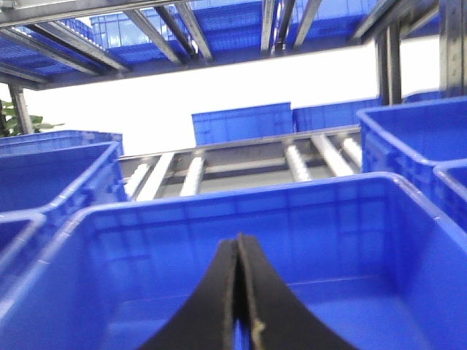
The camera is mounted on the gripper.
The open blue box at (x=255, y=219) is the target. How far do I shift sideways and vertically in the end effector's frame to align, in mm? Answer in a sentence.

Go 30 millimeters to the right and 161 millimeters down.

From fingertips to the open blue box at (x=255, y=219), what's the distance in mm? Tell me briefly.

Estimated at 360 millimeters.

